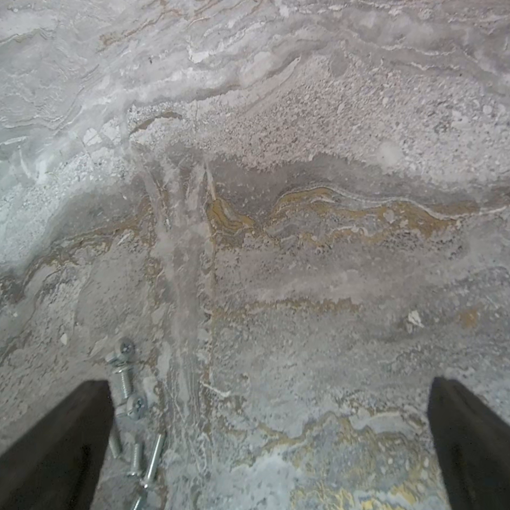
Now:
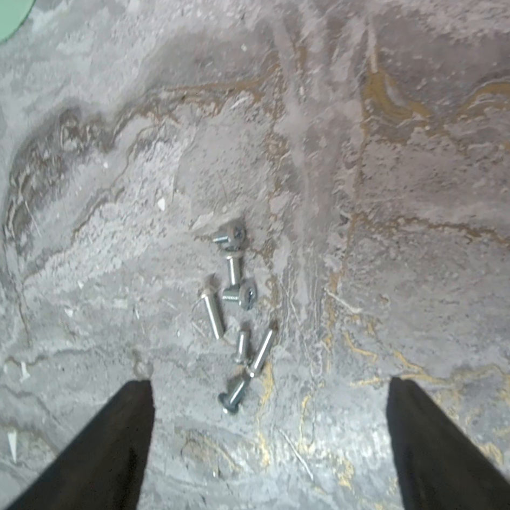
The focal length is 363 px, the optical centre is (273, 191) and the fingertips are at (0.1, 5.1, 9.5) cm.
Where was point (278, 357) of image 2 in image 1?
[169, 462]
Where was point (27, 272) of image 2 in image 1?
out of view
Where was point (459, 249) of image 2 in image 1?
[289, 319]
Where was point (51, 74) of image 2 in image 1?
out of view
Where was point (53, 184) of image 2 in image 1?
out of view
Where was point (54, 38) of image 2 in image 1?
out of view
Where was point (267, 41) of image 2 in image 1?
[141, 189]
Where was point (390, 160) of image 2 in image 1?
[233, 261]
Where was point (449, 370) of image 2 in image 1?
[301, 428]
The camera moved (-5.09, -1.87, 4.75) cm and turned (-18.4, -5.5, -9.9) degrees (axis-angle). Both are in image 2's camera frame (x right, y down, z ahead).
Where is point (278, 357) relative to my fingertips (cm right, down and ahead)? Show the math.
Match in image 1: (169, 462)
Lens distortion: small
With the camera's turn undone = (169, 462) rotated by (18.4, 5.5, 9.9) degrees = (190, 293)
Shift in x = 190 − 278 = -88 px
Pixels from centre = 190 − 273 = -83 px
Depth = (focal length × move right − pixels from centre × move ahead) / shift = (363 × (-5.09) − (-83) × 4.75) / (-88) = (-1847.67 − (-394.25)) / (-88) = -1453.42 / (-88) = 16.5 cm
Right of the camera ≈ 0.3 cm
Down from the camera ≈ 7.1 cm
Offset = (right, down, depth) − fingertips = (0.3, 7.1, 16.5) − (0.1, 5.1, 9.5) = (0.2, 2.0, 7.0) cm
Between the fingers? no
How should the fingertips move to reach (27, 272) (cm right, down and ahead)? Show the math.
Match in image 1: out of view, so can't triangulate
Depth ≈ 24.2 cm
Right of the camera ≈ -16.4 cm
Down from the camera ≈ 5.1 cm
Offset = (right, down, depth) − fingertips = (-16.4, 5.1, 24.2) − (0.1, 5.1, 9.5) = (-16.5, 0.0, 14.7) cm
Between the fingers? no
